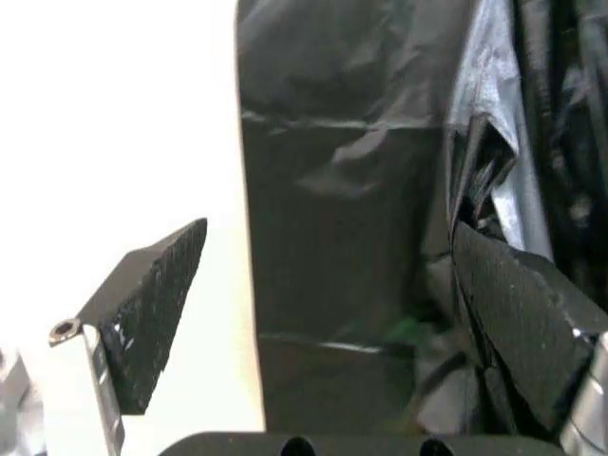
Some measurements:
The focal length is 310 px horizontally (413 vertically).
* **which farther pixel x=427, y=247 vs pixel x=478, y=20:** pixel x=427, y=247
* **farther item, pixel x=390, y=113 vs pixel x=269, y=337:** pixel x=269, y=337
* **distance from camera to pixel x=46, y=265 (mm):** 227
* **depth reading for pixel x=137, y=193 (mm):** 222
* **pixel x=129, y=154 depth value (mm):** 210
